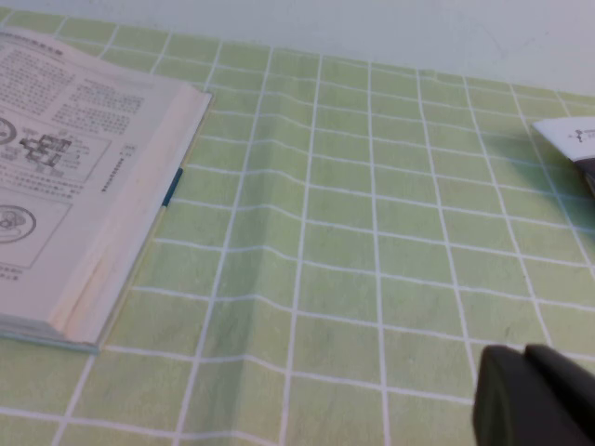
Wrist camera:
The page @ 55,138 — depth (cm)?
38.9 cm

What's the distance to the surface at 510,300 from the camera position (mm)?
362 mm

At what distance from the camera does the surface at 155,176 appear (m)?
0.389 m

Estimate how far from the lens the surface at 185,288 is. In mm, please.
330 mm

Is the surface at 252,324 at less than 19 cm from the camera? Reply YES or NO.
NO

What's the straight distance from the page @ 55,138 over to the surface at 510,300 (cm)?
32.1 cm

